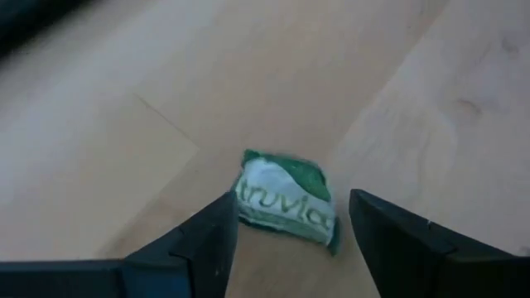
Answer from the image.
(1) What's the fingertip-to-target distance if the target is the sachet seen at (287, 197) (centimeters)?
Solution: 1.1
